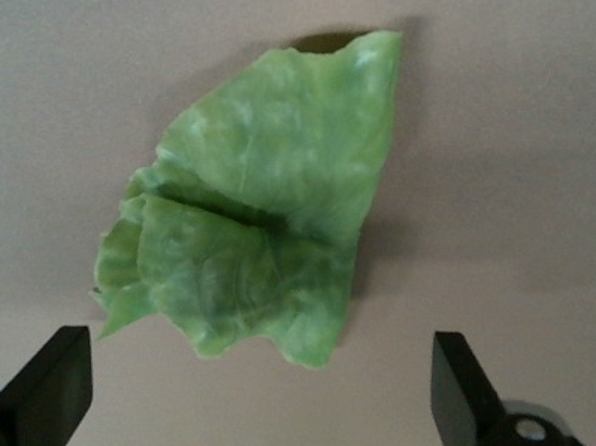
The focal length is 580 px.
Q1. Say how far the tool tip is from the wrinkly green lettuce at (257, 211). Answer in centimetres.
A1. 4.2 cm

